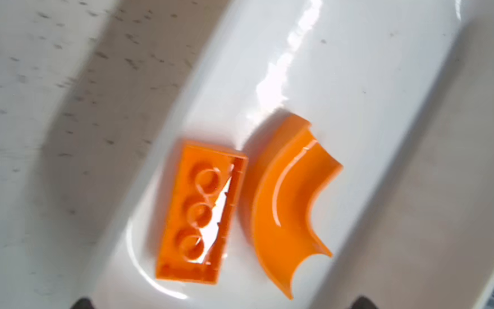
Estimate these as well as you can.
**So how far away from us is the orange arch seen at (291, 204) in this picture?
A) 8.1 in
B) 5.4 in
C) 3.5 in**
A)

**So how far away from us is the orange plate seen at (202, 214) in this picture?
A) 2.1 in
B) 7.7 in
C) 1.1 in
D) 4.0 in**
B)

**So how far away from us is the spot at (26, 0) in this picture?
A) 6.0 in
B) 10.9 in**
A)

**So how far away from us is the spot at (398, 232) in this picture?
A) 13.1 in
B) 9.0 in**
B)

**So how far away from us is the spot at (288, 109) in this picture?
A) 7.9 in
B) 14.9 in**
A)

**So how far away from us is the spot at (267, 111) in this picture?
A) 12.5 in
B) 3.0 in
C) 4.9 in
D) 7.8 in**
D)

